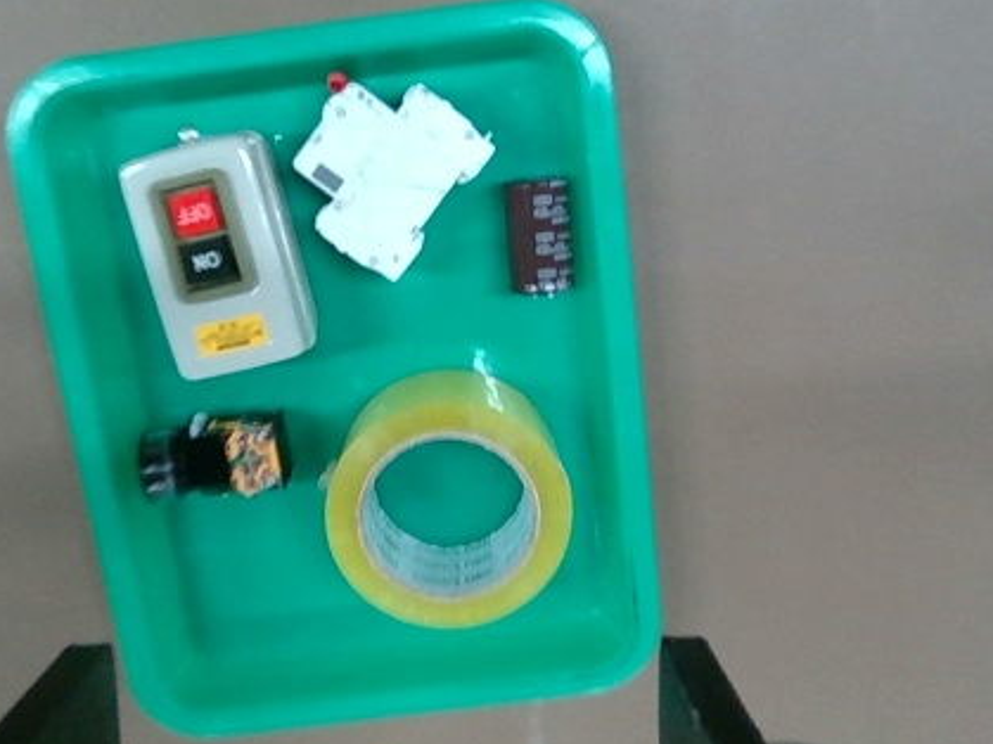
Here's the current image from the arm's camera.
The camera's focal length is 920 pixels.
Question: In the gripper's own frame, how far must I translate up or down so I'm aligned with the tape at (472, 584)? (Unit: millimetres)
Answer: down by 87

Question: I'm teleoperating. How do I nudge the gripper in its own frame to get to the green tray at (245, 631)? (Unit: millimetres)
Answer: left by 97, down by 131, forward by 302

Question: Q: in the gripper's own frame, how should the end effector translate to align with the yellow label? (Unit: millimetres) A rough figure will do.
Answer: left by 81, up by 32

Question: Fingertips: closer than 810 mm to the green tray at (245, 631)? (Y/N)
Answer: Y.

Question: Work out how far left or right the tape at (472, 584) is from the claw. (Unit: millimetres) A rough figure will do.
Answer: right by 20

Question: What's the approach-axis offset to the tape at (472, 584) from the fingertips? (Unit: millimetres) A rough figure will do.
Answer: 256

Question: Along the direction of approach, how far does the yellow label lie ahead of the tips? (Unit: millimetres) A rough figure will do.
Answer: 229

